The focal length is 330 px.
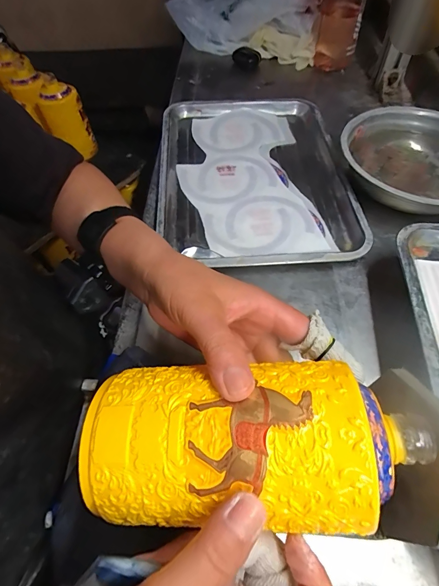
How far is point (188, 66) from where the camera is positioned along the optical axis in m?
0.658

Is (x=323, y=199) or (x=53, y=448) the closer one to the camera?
(x=53, y=448)

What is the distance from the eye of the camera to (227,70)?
65.9cm

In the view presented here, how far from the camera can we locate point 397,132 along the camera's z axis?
490 millimetres

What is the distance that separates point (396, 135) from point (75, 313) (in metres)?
0.517

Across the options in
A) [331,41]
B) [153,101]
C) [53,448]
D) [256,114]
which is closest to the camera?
[53,448]

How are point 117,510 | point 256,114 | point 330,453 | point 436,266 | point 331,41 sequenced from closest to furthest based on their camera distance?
point 330,453 < point 117,510 < point 436,266 < point 256,114 < point 331,41

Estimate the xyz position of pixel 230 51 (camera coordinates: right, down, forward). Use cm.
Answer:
(2.3, -51.1, 66.7)

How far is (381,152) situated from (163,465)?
49.5 cm

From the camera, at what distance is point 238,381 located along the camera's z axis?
6.79 inches

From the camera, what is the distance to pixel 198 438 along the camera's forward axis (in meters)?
0.169

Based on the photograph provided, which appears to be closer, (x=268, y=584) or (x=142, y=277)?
(x=268, y=584)

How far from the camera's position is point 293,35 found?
24.72 inches

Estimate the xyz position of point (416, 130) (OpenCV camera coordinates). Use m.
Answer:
(0.295, -0.244, 0.480)

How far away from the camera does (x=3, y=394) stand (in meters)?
0.169

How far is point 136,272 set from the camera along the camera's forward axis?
0.242m

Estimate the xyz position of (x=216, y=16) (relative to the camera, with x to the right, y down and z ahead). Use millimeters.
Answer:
(-8, -587, 665)

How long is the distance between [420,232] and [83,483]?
37.0cm

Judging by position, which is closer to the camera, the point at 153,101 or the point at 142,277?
the point at 142,277

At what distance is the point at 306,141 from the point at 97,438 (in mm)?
498

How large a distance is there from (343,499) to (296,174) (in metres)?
0.412

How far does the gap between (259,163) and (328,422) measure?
411 mm

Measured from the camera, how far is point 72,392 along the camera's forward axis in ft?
0.886
